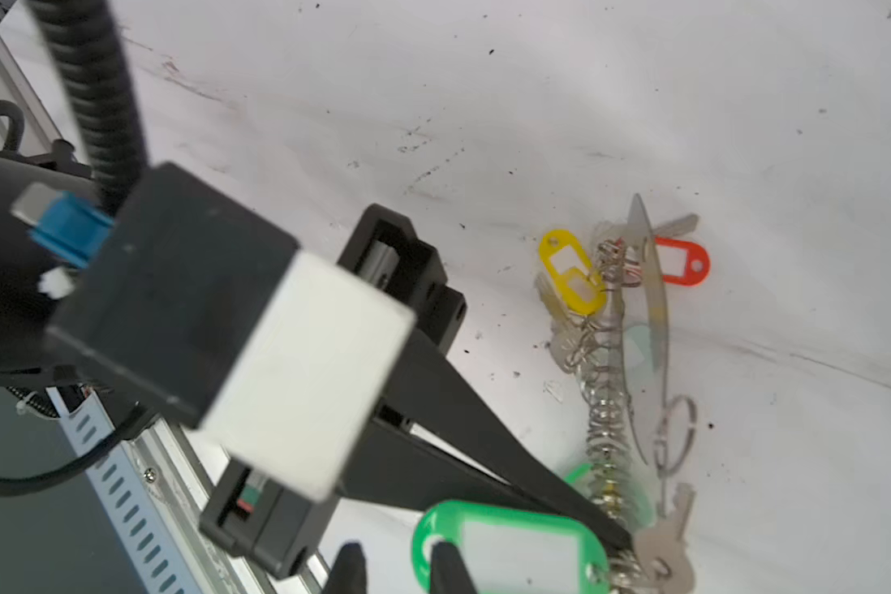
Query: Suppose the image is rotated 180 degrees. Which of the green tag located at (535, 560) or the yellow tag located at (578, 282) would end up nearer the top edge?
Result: The green tag.
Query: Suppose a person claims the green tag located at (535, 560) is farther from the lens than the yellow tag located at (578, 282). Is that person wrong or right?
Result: Wrong.
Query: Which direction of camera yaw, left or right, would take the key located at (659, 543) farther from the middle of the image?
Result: Left.
